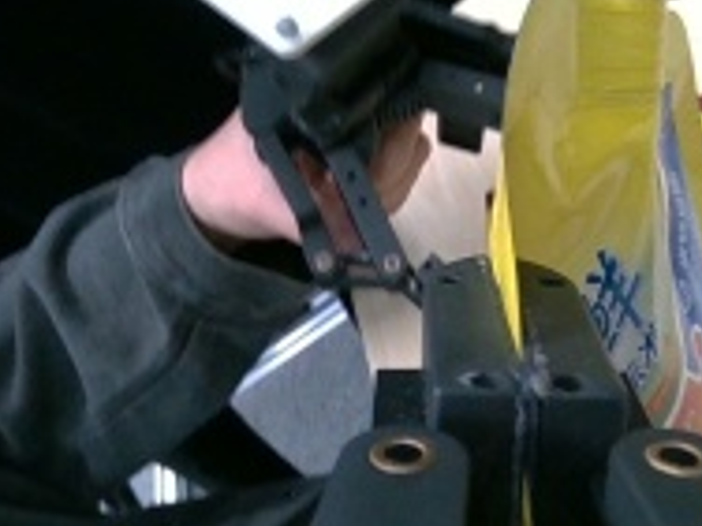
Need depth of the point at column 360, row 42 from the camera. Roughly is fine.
11 inches, roughly.
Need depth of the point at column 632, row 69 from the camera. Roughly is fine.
5 inches, roughly.
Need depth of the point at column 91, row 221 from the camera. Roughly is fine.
17 inches, roughly.
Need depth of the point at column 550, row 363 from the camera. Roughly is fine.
3 inches, roughly.
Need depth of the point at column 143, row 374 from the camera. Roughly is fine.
17 inches, roughly.
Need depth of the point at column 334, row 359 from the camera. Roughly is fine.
56 inches, roughly.
